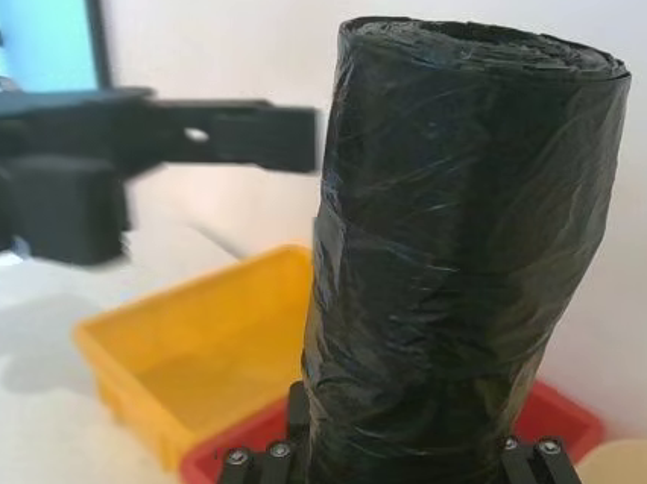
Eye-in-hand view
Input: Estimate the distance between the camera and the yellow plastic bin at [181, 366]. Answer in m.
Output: 0.549 m
